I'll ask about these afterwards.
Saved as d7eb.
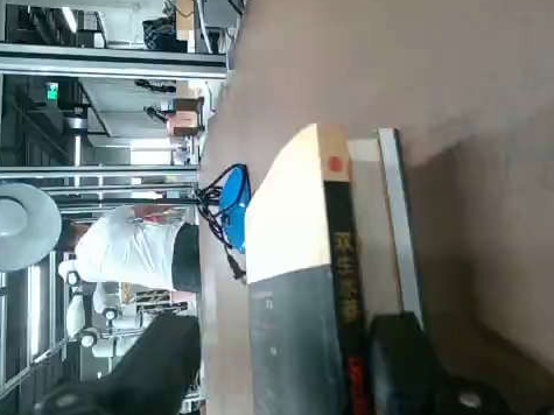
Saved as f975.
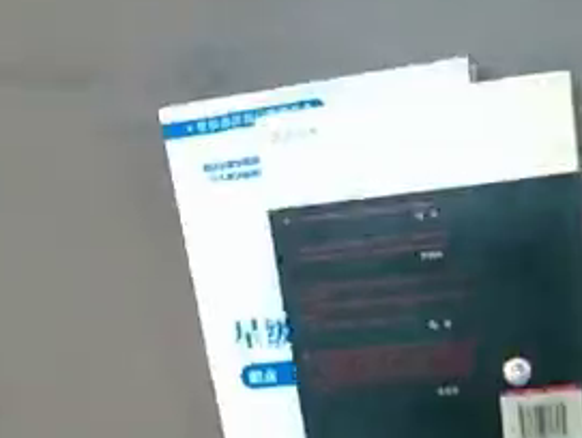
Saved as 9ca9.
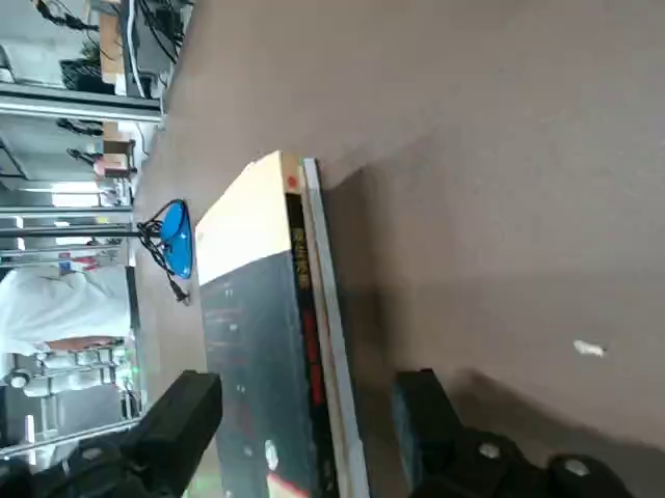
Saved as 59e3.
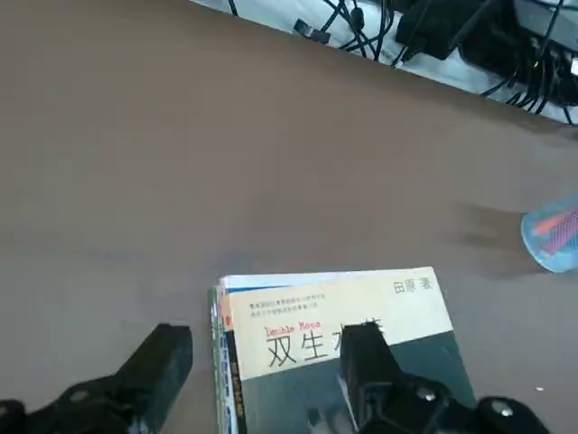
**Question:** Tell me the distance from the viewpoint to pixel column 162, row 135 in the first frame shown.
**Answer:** 221.4 in

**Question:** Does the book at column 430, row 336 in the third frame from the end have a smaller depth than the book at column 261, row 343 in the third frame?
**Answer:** nope

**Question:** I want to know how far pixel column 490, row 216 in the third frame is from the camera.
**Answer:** 5.9 in

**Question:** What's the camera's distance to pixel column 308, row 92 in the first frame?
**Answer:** 14.0 in

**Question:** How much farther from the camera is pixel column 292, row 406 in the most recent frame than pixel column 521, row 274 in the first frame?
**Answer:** 3.0 in

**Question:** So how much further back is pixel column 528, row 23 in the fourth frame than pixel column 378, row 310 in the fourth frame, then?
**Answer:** 11.1 in

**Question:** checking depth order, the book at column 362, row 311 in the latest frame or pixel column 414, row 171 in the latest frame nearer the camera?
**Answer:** the book at column 362, row 311 in the latest frame

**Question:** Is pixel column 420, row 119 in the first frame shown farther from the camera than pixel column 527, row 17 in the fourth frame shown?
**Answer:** nope

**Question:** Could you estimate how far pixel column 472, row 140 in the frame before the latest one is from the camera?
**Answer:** 6.0 in

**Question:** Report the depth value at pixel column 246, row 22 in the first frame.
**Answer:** 25.5 in

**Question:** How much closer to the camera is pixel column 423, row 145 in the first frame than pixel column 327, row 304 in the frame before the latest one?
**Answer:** 1.9 in

